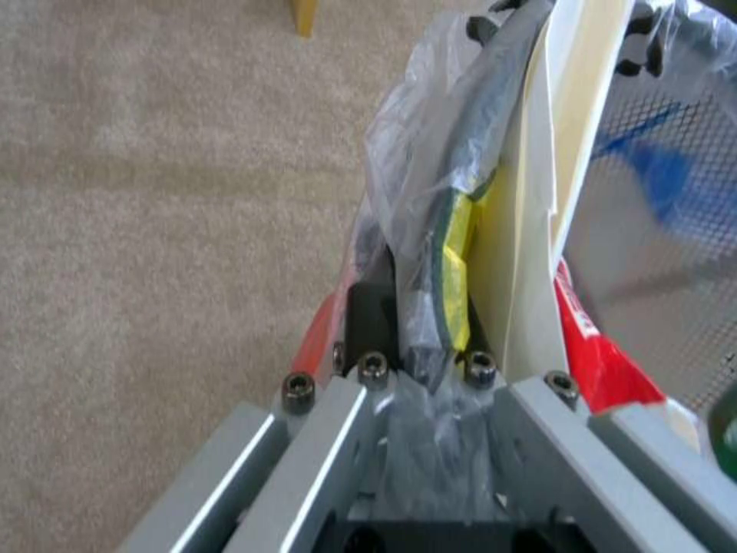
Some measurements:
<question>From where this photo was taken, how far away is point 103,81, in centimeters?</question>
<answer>51.2 cm</answer>
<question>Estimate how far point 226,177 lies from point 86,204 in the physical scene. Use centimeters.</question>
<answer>16.2 cm</answer>
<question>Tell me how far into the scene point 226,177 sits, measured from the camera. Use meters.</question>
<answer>0.513 m</answer>
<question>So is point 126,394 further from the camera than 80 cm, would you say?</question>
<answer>No</answer>
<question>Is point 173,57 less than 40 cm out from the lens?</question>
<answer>No</answer>
